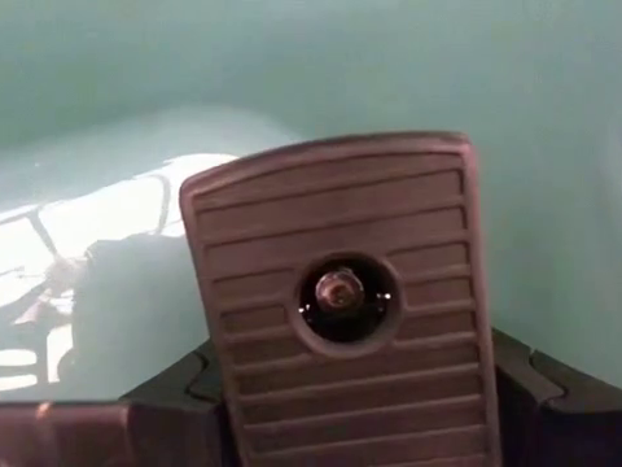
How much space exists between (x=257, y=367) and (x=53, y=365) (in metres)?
0.077

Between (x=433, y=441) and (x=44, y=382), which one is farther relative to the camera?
(x=44, y=382)

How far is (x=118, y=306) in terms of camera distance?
11.3cm

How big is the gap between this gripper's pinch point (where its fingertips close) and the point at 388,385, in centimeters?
4.8

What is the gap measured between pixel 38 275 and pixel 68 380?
28 millimetres

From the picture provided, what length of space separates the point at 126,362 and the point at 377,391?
7.8 centimetres

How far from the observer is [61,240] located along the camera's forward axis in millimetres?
108

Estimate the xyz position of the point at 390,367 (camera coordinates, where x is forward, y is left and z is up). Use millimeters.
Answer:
(61, -12, -20)

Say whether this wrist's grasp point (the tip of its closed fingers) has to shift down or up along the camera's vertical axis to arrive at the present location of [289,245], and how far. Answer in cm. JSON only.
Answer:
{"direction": "up", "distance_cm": 1.8}

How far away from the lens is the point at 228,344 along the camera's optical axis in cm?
5.9

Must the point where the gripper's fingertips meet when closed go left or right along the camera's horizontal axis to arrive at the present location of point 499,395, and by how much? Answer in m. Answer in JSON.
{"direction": "right", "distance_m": 0.021}

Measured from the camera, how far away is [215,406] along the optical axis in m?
0.058

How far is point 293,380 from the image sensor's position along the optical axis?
0.060 meters

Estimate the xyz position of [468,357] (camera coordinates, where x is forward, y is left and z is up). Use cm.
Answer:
(6.1, -2.3, -1.8)

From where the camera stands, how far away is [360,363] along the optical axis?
0.200 feet

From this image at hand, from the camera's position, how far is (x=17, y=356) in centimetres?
10.4

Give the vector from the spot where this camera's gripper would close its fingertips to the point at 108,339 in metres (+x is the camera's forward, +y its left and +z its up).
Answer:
(0.001, 0.064, -0.008)

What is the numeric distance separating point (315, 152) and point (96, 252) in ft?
0.269

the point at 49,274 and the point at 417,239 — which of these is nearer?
the point at 417,239

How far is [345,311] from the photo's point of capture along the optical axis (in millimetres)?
63

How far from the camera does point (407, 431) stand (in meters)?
0.063

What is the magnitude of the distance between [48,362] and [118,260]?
0.031 meters

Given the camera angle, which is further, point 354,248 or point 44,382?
point 44,382

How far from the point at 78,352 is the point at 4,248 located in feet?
0.105

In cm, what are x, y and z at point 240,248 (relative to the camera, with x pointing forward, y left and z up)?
(5.8, 1.0, -0.2)
